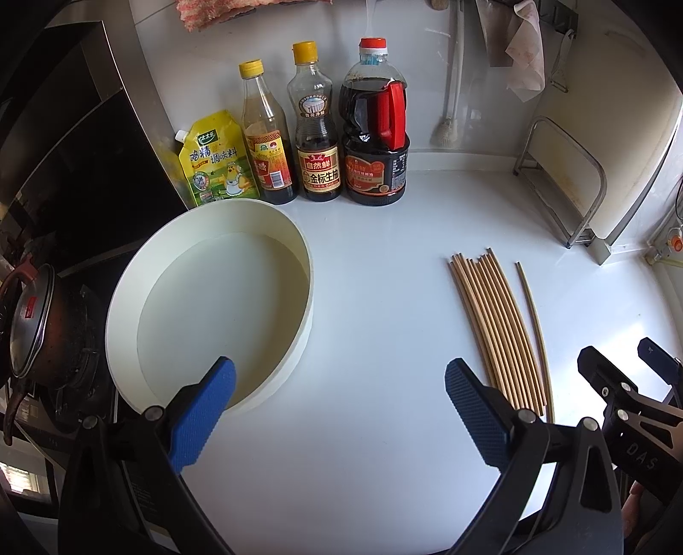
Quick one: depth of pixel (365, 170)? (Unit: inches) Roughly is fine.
~14 inches

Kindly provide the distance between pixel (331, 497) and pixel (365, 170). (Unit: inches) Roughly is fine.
~16 inches

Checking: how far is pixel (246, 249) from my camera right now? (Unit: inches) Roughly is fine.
~14 inches

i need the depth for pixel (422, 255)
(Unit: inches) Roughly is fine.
~14 inches

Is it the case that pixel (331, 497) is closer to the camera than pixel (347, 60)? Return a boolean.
True

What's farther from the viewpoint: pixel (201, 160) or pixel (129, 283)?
Pixel (201, 160)

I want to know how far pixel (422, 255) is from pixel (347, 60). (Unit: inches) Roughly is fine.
~12 inches

